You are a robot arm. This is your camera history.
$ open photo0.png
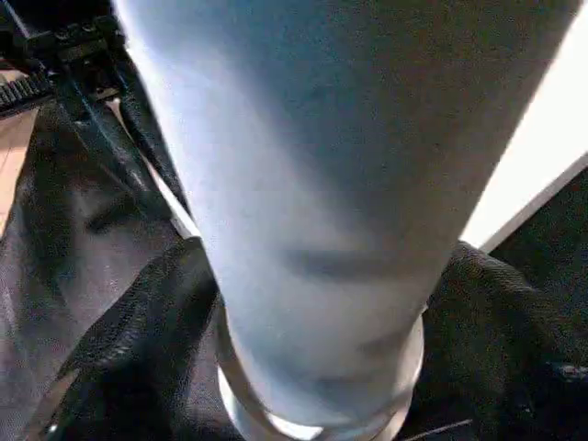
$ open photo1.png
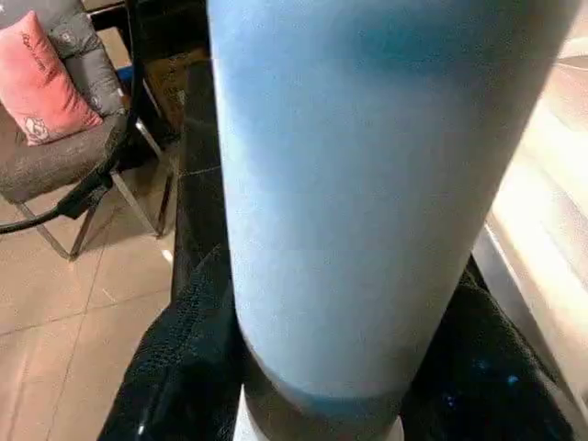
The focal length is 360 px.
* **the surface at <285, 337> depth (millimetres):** 66
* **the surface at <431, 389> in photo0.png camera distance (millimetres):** 148
